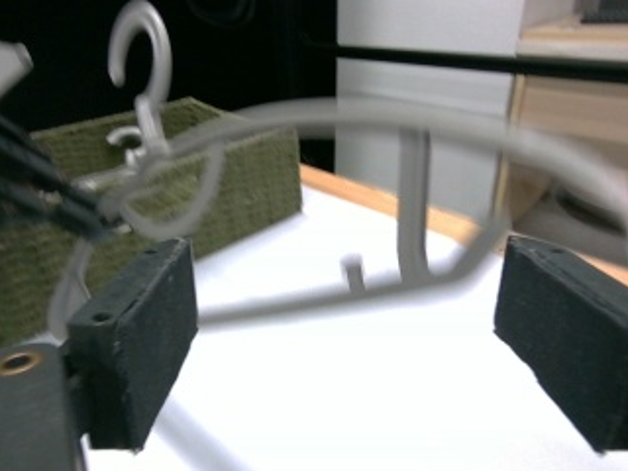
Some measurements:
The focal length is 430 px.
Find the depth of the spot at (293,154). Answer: It's roughly 21.4 in from the lens.
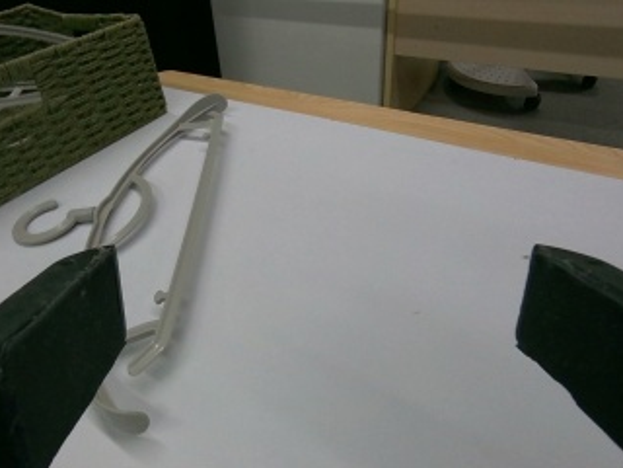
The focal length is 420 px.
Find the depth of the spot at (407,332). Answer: It's roughly 10.7 in from the lens.
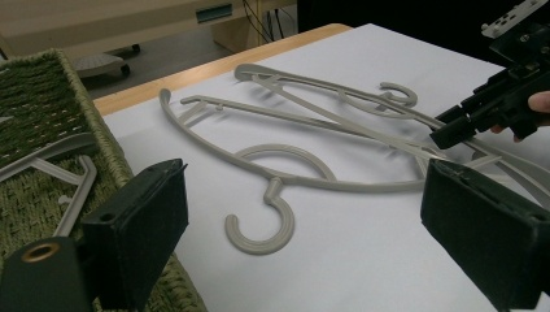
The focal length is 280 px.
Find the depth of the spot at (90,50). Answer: It's roughly 48.3 in from the lens.
